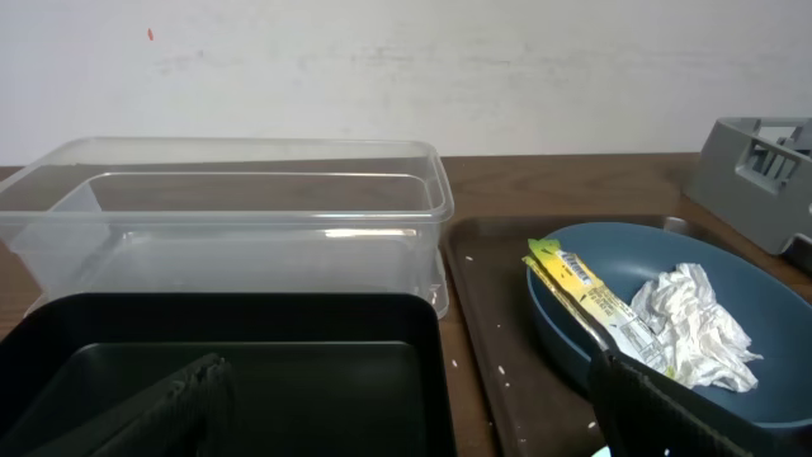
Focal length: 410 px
right or left: the round dark blue dish near <629, 251> position relative to gripper in the photo?
(a) left
(b) right

(b) right

Given the location of the white tissue near <700, 334>, what camera-frame translation (left/right, up/down, forward/back) would bring the round dark blue dish near <629, 251> to it?
(a) 10 millimetres right, 56 millimetres up and 78 millimetres back
(b) 10 millimetres right, 56 millimetres down and 78 millimetres back

(b) 10 millimetres right, 56 millimetres down and 78 millimetres back

